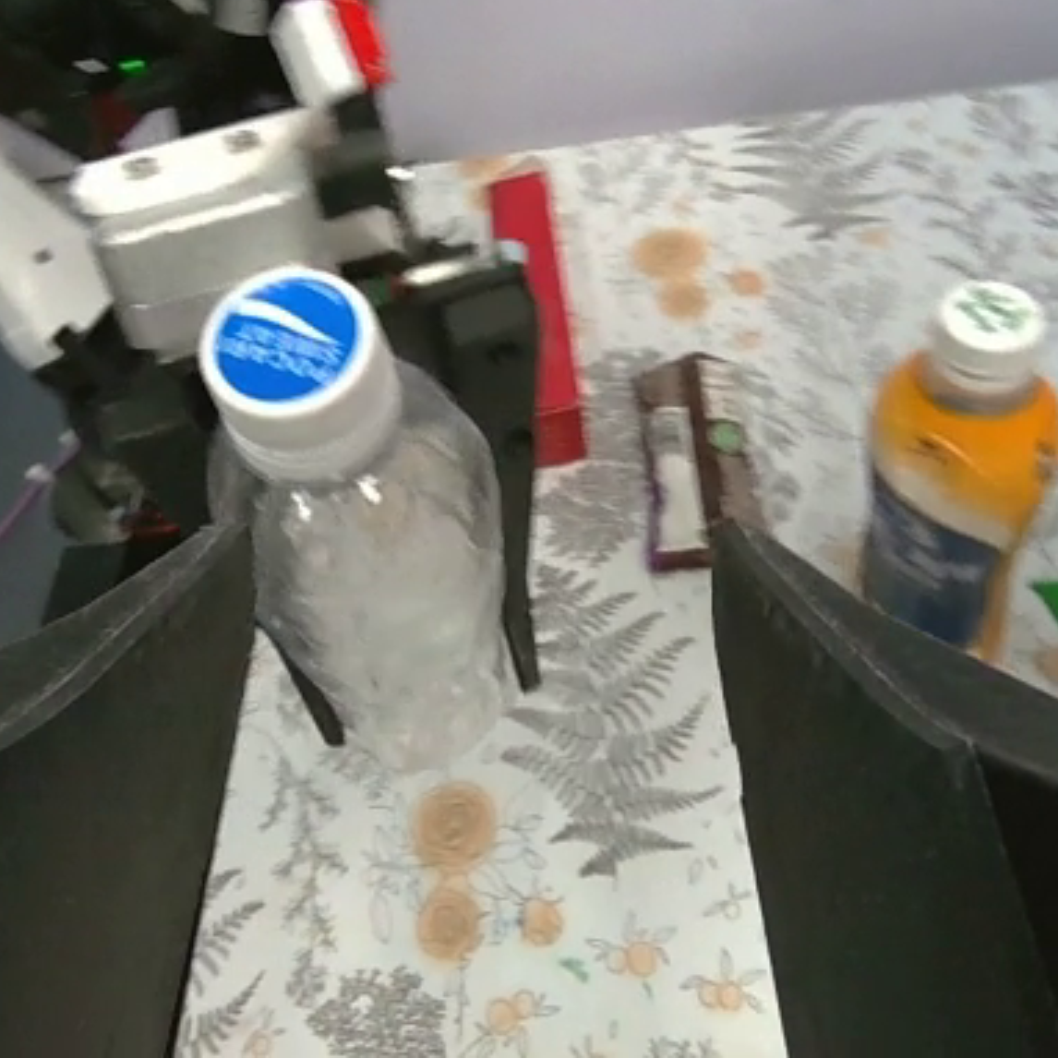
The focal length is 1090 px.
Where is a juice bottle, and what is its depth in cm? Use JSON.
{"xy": [967, 419], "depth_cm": 33.9}
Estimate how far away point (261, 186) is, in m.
0.199
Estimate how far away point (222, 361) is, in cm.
17.8
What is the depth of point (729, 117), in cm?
78.8
